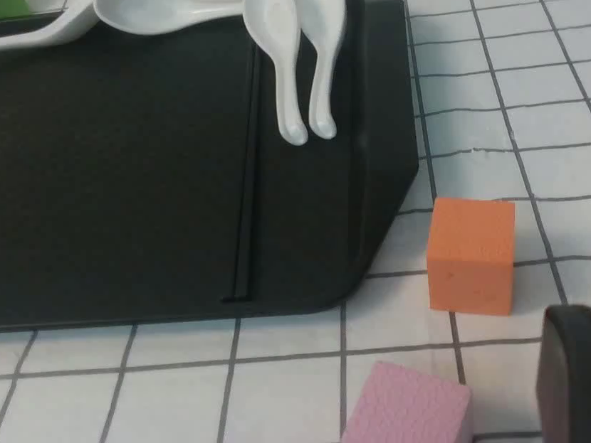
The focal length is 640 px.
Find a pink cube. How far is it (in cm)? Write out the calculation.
Location: (408, 403)
Opposite edges: (356, 402), (471, 402)
Size in the image = 471 − 356 = 115 px
True size ≈ 3.9 cm
Distance = focal length × true size ÷ size in the image = 640 × 3.9 ÷ 115 = 21.7 cm
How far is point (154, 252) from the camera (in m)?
0.320
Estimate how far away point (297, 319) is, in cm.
28.3
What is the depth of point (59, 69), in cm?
45.1
